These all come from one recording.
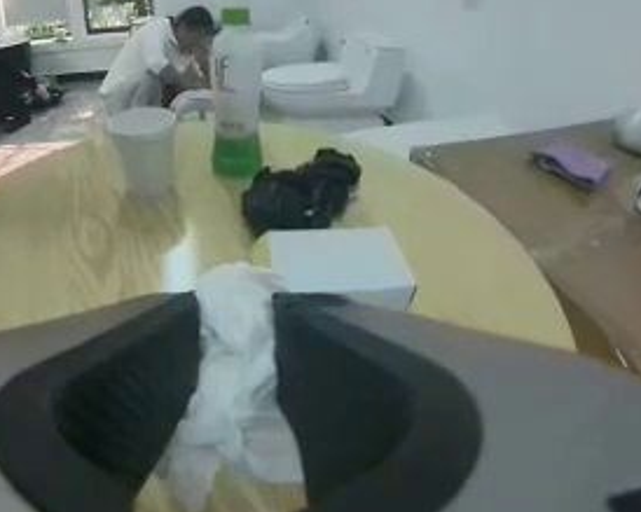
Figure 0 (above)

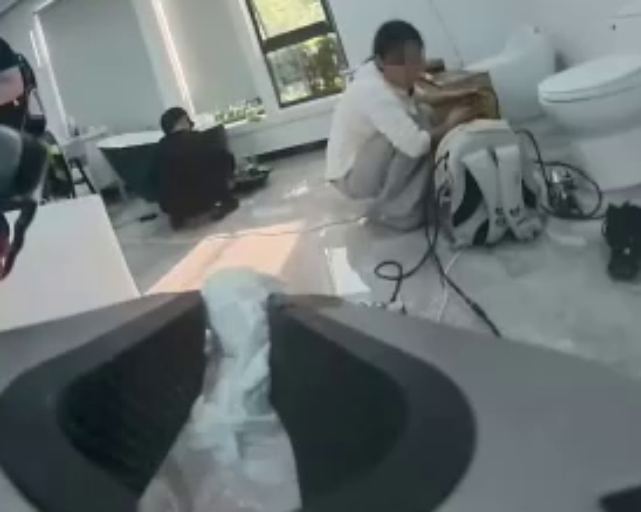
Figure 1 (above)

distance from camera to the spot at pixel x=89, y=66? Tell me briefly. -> Around 286 cm.
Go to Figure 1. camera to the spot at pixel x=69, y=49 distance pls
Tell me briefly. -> Looks like 278 cm.
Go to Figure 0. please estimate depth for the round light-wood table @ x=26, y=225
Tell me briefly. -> It's roughly 27 cm from the lens.
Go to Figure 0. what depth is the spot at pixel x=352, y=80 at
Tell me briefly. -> 161 cm, roughly.
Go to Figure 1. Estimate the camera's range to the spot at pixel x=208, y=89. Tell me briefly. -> Somewhere near 300 cm.
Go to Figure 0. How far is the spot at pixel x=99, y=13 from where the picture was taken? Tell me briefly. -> Estimated at 235 cm.
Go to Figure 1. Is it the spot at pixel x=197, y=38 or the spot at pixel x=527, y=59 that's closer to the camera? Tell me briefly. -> The spot at pixel x=527, y=59 is closer to the camera.
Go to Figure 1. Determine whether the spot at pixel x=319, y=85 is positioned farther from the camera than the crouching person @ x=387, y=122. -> Yes
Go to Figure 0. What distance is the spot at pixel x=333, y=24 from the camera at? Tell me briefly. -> The spot at pixel x=333, y=24 sits about 241 cm away.
